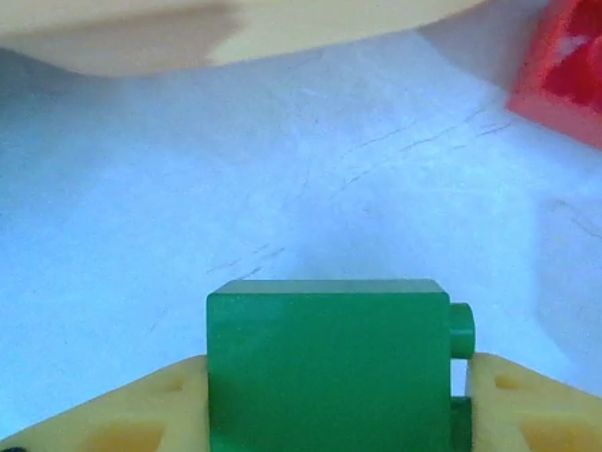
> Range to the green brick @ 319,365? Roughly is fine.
74 millimeters
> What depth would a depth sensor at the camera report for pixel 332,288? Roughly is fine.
79 millimeters
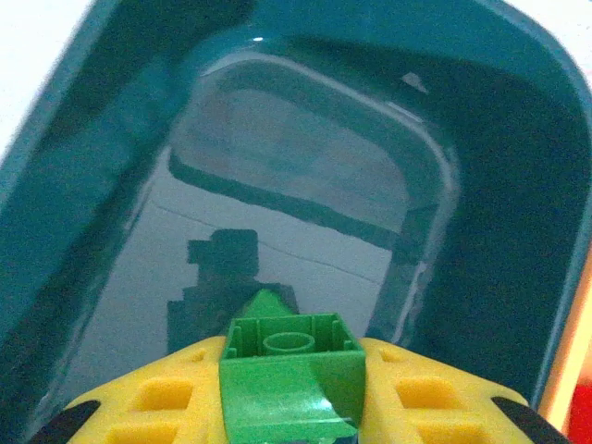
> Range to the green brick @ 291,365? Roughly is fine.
72 millimeters
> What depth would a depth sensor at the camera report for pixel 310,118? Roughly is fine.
168 millimeters
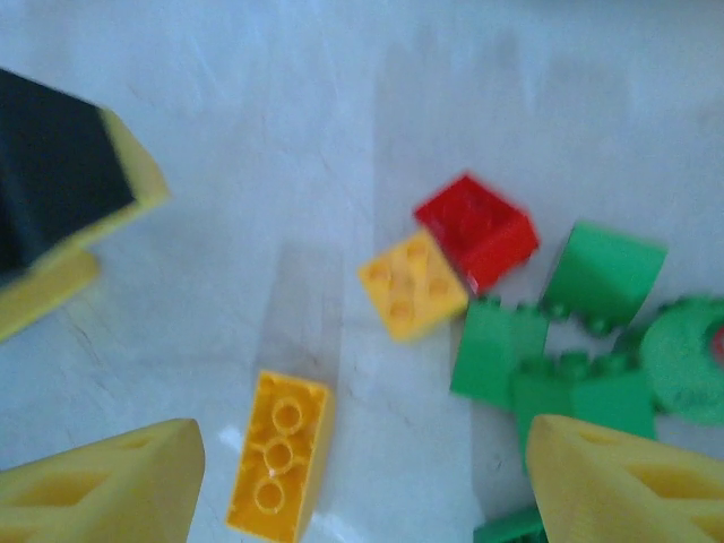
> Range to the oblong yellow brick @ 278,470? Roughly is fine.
180 millimeters
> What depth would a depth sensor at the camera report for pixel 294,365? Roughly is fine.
210 millimeters
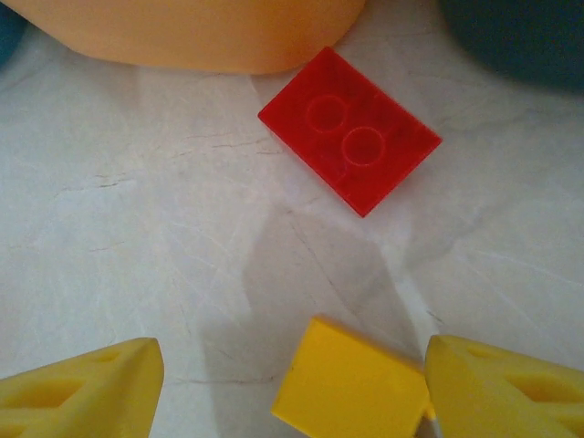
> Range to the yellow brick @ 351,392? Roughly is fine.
101 millimeters
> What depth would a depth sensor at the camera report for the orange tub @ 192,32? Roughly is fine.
107 millimeters
